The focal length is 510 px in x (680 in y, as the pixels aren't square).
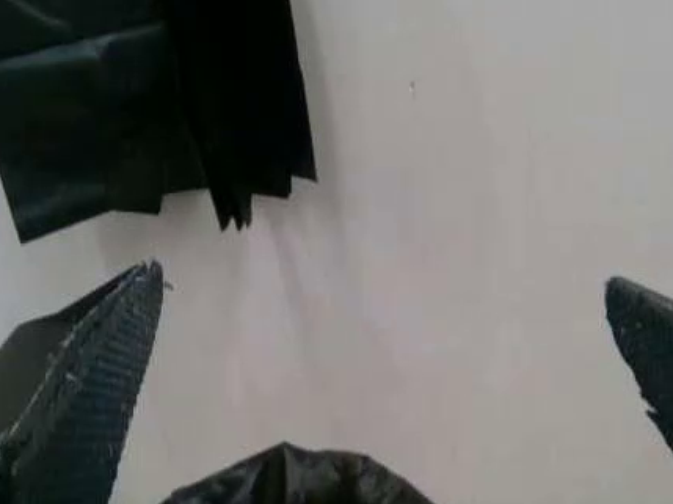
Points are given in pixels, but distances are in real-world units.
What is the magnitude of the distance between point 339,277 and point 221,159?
17.0 centimetres

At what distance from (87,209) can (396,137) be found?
11.27 inches

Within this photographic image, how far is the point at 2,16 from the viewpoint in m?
0.39

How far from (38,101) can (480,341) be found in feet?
1.44

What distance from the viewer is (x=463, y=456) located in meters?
0.56

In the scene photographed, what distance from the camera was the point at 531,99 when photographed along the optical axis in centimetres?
43.7

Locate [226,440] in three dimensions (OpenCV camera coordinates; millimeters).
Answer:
(-132, 169, 599)

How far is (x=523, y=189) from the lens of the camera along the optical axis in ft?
1.51

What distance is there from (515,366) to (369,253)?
0.17 meters

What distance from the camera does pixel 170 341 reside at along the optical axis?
564mm

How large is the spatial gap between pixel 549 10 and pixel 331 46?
0.582 feet

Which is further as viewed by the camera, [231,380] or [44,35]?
[231,380]

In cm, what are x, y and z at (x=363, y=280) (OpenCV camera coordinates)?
(2.5, 2.1, 50.9)

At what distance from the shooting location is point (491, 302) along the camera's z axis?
498mm

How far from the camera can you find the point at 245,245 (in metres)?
0.52

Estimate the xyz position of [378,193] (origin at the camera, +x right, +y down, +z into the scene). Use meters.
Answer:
(0.039, -0.041, 0.481)

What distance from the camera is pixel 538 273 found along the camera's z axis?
19.00 inches

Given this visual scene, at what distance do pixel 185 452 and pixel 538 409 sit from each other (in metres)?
0.41

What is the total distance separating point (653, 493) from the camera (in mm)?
539
